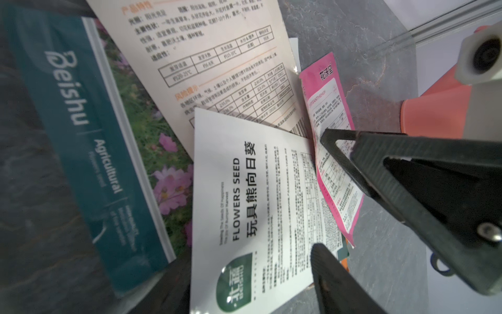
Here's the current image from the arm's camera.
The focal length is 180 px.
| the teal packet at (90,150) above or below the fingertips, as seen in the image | above |
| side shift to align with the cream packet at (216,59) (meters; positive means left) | 0.022 |
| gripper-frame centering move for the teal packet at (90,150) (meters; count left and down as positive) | [0.070, -0.056] |
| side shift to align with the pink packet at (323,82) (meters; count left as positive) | -0.075 |
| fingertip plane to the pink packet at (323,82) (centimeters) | 13.7 |
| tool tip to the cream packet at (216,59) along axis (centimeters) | 6.0 |
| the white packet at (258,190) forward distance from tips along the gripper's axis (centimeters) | 3.2 |
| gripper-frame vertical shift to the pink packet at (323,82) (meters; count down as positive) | -0.068 |
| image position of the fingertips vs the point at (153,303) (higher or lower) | higher |
